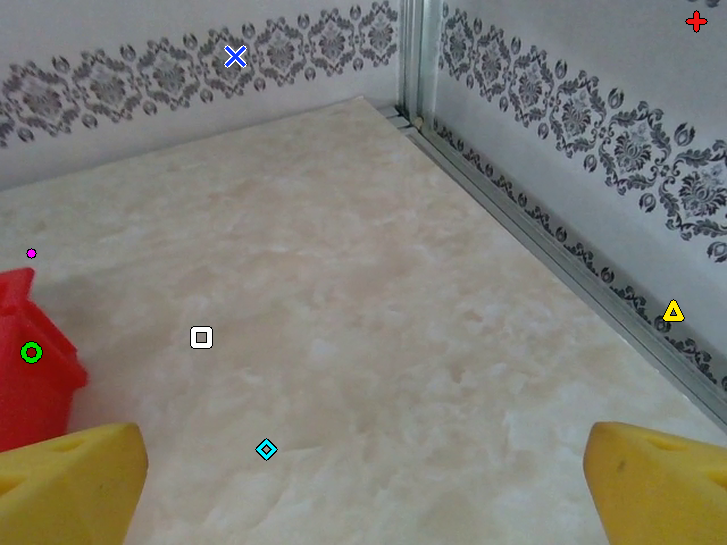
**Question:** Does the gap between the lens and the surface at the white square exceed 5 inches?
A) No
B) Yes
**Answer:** B

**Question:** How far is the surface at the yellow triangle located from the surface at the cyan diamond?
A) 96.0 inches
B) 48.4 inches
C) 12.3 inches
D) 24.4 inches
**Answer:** C

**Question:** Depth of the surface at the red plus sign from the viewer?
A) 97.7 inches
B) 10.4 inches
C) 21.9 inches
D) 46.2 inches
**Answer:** B

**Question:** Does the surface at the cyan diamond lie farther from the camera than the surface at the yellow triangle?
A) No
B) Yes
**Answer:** A

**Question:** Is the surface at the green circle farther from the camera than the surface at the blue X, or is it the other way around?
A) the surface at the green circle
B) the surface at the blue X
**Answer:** B

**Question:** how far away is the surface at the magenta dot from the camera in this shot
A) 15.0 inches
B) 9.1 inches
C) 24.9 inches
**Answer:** A

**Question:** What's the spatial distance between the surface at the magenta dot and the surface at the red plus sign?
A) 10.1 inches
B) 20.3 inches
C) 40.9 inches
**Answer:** B

